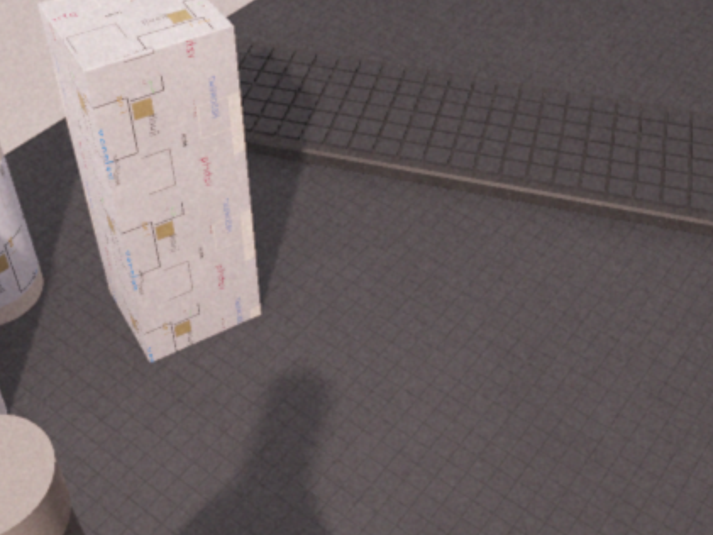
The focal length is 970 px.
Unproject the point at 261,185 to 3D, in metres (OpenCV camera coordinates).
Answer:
(-0.070, -0.061, 0.713)

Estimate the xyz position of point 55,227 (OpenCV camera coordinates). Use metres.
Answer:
(-0.212, -0.028, 0.681)

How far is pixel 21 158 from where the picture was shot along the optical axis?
732mm

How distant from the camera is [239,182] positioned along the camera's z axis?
540 mm

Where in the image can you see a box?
(160,153)

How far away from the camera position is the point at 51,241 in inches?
26.43

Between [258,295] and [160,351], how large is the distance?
0.07 m

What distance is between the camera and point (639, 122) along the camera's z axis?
0.74m

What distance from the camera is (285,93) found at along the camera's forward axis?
762mm

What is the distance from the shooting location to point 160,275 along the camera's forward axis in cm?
55.4

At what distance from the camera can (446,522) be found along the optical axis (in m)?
0.53

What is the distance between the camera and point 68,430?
0.56m
